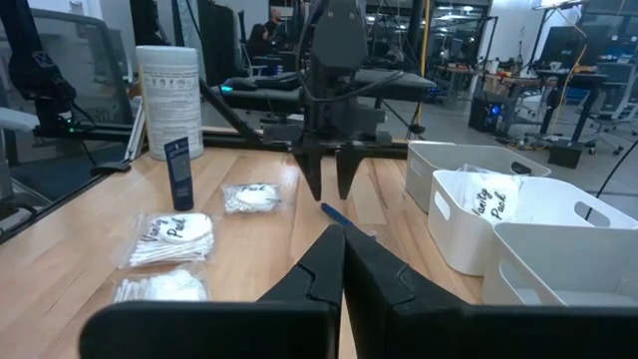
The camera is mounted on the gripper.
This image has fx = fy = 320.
left/right shift for the bins seen at (461, 236) (cm; use signs: + is right) ... +15.0
tool tip to the razor seen at (339, 215) (cm) ... 35.7
fingertip advance needed to reach the bins seen at (461, 236) (cm) ... 21.9
